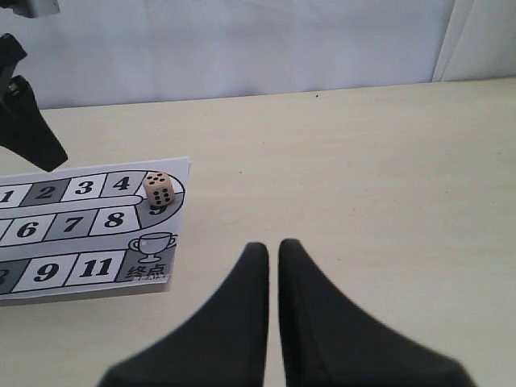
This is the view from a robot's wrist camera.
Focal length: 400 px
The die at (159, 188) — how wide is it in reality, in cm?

3.0 centimetres.

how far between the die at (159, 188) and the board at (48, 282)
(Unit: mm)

135 millimetres.

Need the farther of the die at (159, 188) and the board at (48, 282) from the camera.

The die.

